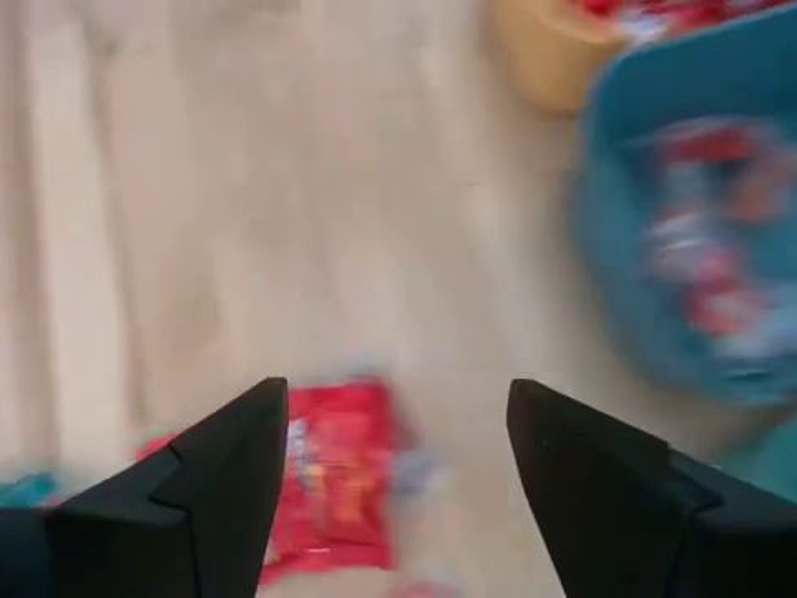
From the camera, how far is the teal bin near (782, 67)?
23.9 cm or so.
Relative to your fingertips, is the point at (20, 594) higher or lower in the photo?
In the photo, the point at (20, 594) appears lower than the fingertips.
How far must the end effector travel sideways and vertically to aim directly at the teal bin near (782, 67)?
Go 18.4 cm to the right and 7.1 cm up.
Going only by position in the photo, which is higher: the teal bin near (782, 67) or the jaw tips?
In the photo, the teal bin near (782, 67) appears higher than the jaw tips.
